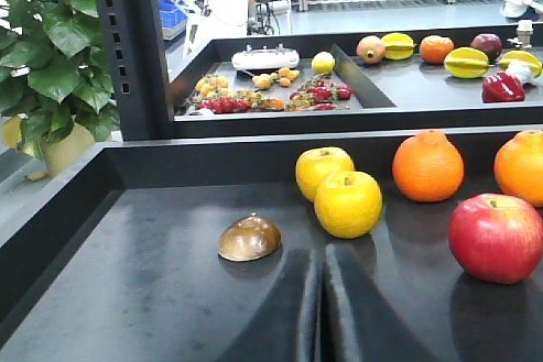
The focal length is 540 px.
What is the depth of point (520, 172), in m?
0.71
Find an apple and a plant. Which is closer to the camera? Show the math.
Apple: pixel (498, 236), depth: about 54.2 cm
Plant: pixel (44, 61), depth: about 207.7 cm
Comparison: 54.2 < 207.7
Answer: apple
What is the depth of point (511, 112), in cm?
90.6
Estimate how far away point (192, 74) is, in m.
1.31
